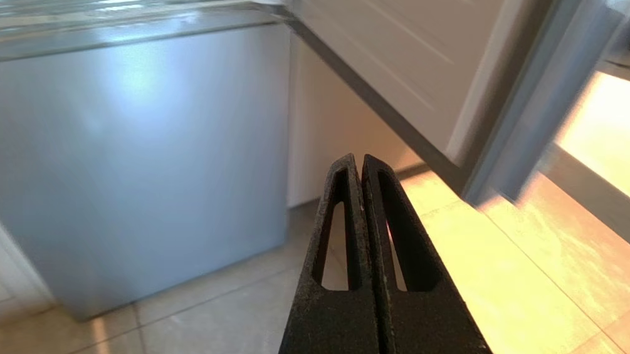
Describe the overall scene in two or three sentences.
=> A black two-fingered gripper points forward over a tiled floor. A large, smooth grey panel stands on the left, and a pale door-like panel with a dark edge slants across the upper right. Warm light brightens the floor on the right, while the left side looks cooler.
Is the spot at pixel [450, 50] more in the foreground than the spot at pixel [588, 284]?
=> yes
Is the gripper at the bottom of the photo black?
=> Yes, it's black.
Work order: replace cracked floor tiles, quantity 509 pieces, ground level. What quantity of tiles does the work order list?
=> 509 pieces
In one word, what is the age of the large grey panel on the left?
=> Unknown
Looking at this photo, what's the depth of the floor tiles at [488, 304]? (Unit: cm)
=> The floor tiles at [488, 304] sits about 123.7 cm away.
